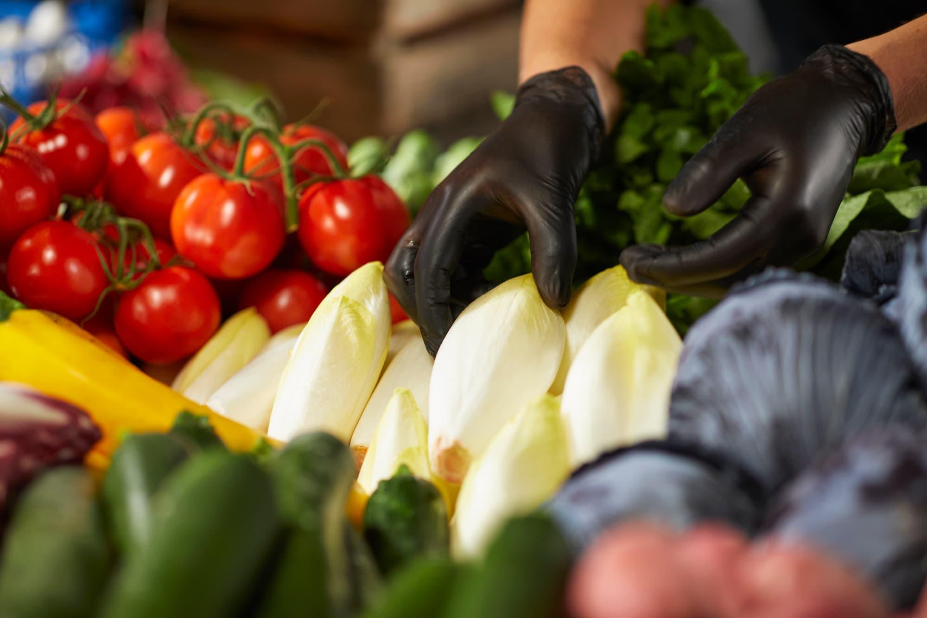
Prompt: What's the z-distance of the red tomato seen at x=228, y=226 from the camera?
[A] 22.5 cm
[B] 38.5 cm
[C] 66.0 cm
Response: C

Prompt: How wide do my fingers need to spread to hold the red tomato seen at x=228, y=226?
[A] 6.9 cm
[B] 3.2 cm
Response: A

